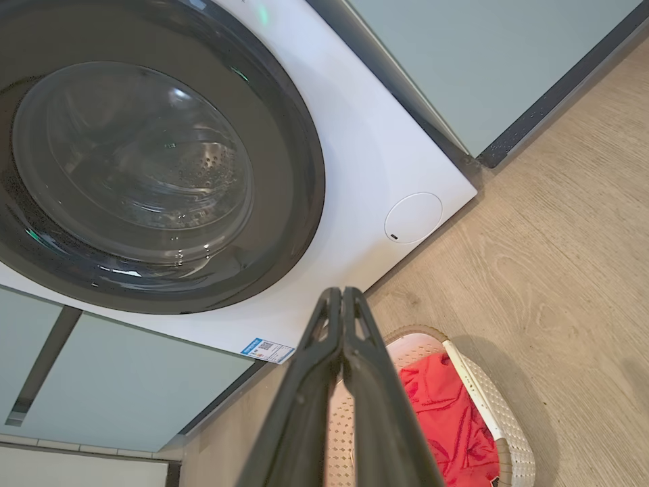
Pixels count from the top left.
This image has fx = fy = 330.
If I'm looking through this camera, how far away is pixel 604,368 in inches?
Looks like 14.8 inches.
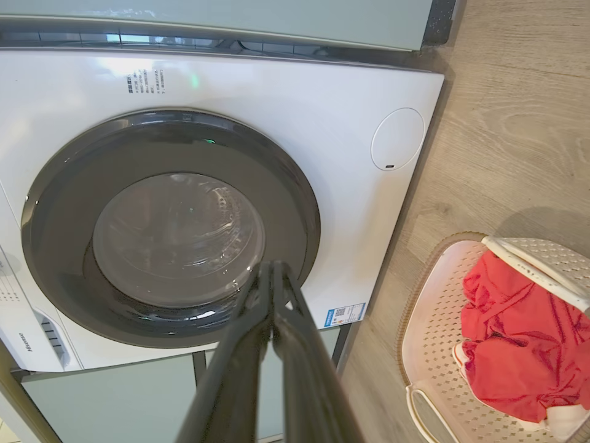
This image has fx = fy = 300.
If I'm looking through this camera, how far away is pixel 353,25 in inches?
Looks like 18.2 inches.
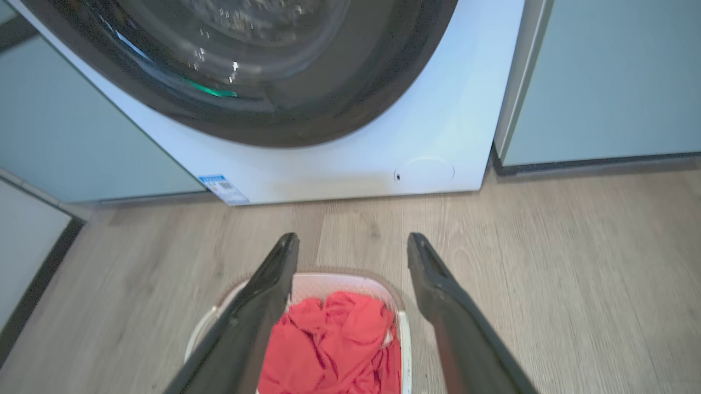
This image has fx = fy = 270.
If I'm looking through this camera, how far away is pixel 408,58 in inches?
Looks like 11.5 inches.
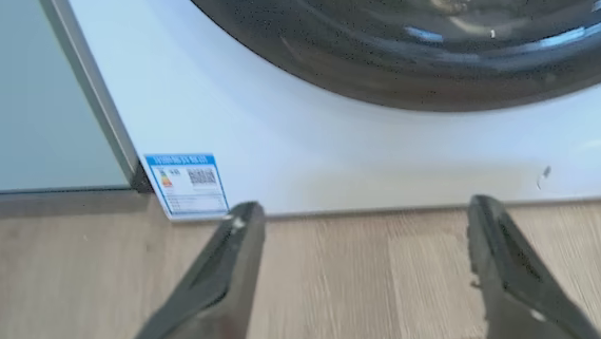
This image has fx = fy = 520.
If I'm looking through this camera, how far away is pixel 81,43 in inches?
Looks like 17.1 inches.
